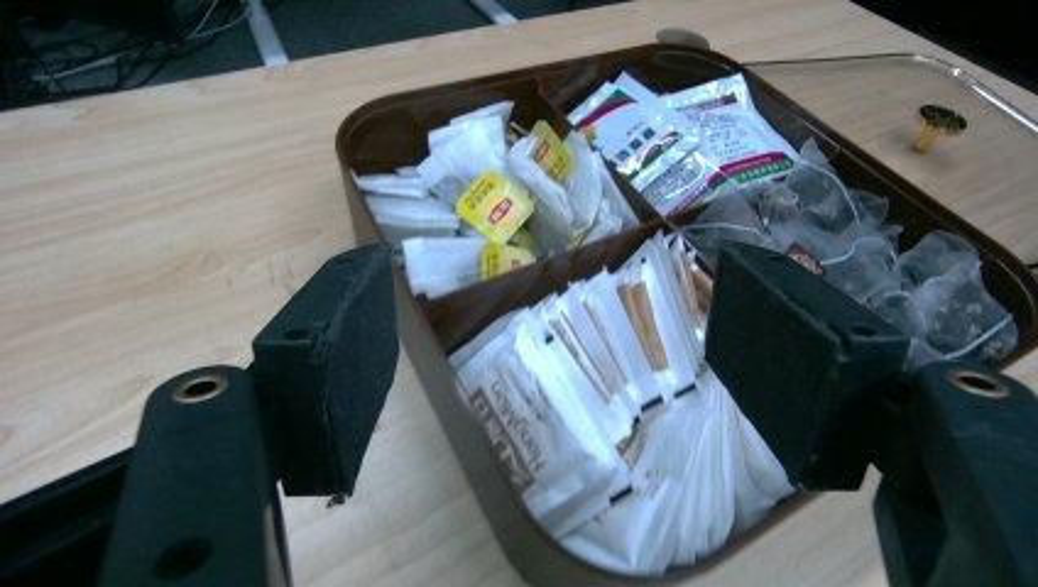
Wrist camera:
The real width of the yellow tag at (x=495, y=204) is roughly 3.0 centimeters.
